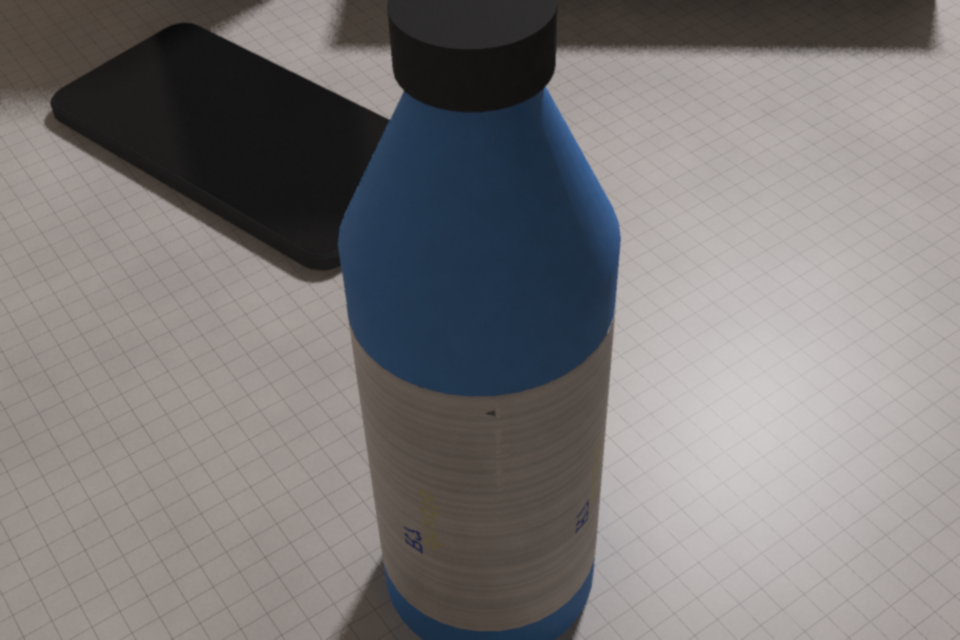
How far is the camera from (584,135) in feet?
1.575

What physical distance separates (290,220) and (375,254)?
206 millimetres

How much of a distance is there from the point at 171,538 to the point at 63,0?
310mm

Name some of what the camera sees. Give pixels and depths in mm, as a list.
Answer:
- bottle (482, 327): 233 mm

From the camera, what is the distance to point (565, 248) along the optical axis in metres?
0.234

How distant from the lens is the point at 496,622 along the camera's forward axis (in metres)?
0.310

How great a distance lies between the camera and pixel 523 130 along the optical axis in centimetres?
22.2

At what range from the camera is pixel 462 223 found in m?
0.226

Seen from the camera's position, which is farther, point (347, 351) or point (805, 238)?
point (805, 238)

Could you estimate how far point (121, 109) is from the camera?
0.485 m

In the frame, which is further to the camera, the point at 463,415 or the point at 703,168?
the point at 703,168

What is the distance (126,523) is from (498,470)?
14.4 centimetres

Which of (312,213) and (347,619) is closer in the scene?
(347,619)

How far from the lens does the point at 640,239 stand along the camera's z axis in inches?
17.22

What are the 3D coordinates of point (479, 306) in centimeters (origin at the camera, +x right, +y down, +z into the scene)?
(0.0, -0.3, 23.2)

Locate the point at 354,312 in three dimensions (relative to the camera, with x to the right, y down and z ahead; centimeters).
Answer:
(-2.6, -0.2, 25.2)

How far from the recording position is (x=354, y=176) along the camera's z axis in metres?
0.453

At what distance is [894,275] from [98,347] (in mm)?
271
